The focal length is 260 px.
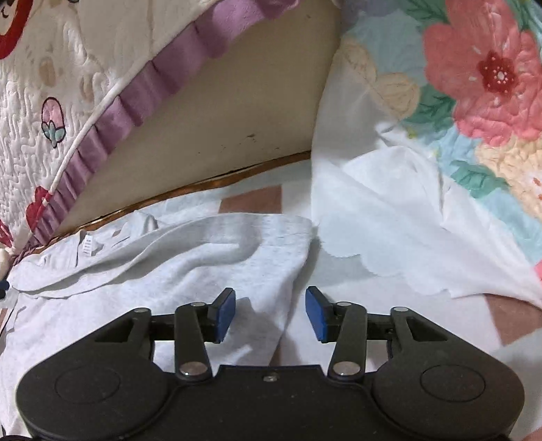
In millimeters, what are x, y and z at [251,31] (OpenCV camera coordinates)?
(-20, -200, 220)

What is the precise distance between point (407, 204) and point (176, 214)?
229mm

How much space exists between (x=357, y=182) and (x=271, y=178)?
0.309 ft

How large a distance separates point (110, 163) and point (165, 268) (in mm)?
250

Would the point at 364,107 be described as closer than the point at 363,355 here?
No

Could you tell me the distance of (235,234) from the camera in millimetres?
185

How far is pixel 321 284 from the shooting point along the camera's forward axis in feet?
0.506

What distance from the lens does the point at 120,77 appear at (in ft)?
0.774

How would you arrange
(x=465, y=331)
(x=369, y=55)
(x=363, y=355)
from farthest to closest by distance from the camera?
(x=369, y=55), (x=465, y=331), (x=363, y=355)

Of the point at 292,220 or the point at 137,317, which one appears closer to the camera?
the point at 137,317

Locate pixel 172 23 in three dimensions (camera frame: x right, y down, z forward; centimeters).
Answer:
(-10.0, -20.5, 19.5)

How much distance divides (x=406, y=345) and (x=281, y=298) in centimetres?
8.7

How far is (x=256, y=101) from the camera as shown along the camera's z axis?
286 millimetres

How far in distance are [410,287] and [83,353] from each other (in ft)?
0.515

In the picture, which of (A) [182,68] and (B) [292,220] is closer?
(B) [292,220]

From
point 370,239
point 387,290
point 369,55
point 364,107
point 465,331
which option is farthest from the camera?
point 364,107

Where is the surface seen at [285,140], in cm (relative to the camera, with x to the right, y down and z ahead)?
(1.9, -10.2, 32.2)

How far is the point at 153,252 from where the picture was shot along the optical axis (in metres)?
0.194

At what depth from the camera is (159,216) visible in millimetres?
287

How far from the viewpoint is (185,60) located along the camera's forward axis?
22.4 cm

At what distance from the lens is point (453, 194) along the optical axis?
162 millimetres

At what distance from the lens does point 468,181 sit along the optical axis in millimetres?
161

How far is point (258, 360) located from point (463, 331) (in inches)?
4.44
